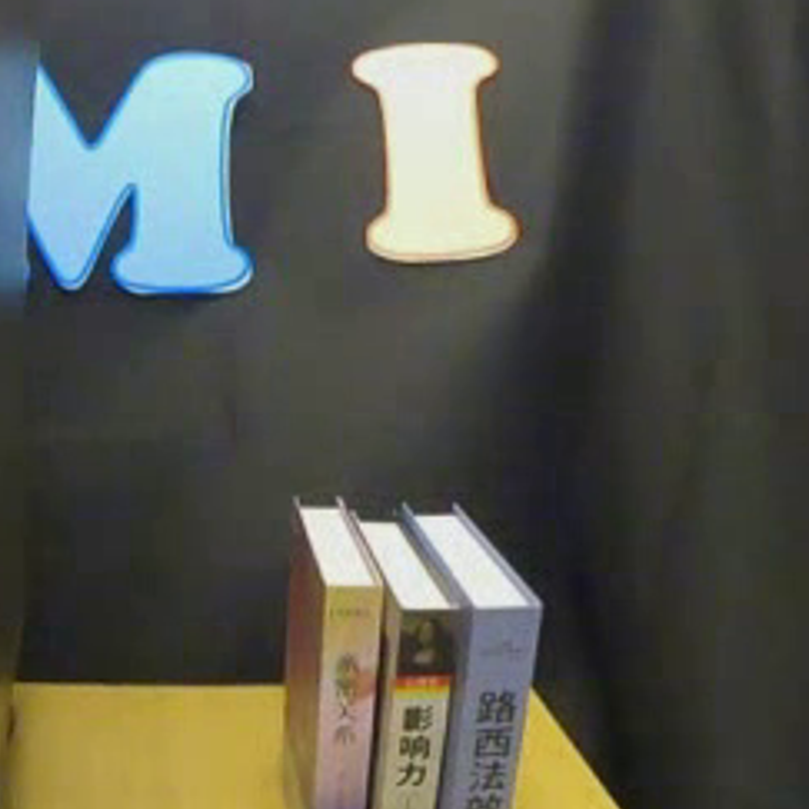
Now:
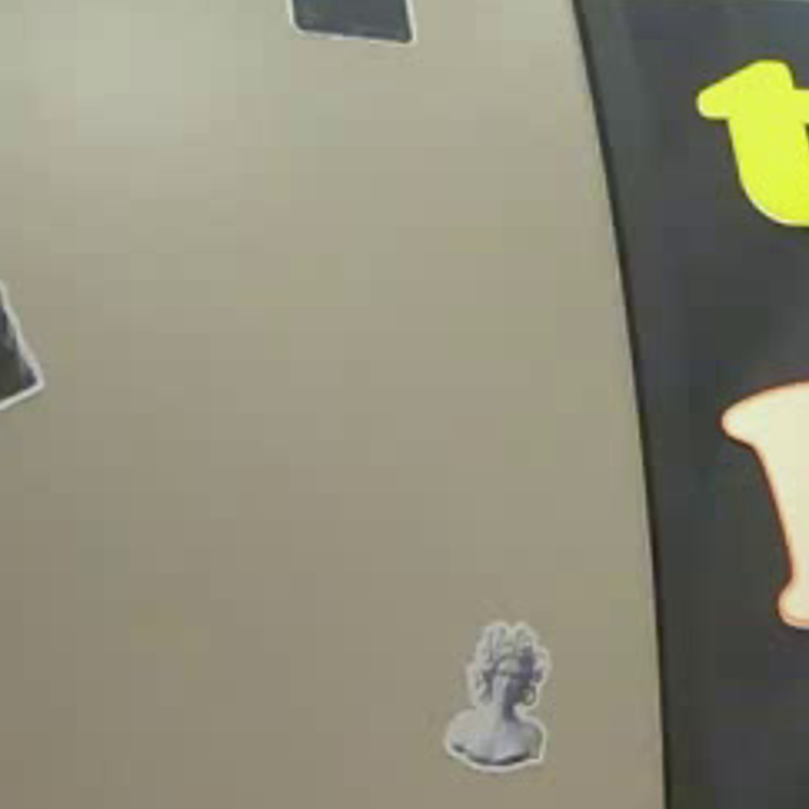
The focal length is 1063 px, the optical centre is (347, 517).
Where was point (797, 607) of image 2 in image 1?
[384, 238]
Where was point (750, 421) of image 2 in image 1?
[378, 68]
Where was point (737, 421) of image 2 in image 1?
[365, 66]
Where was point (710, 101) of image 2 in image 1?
out of view
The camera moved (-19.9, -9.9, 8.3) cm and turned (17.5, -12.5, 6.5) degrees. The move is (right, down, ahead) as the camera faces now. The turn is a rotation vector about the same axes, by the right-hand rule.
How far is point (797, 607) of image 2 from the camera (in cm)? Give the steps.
Match in image 1: (384, 238)
Lens distortion: too large to triangulate
Estimated depth ~ 97.8 cm
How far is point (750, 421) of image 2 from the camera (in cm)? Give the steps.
Match in image 1: (378, 68)
Lens distortion: too large to triangulate
Estimated depth ~ 104.2 cm
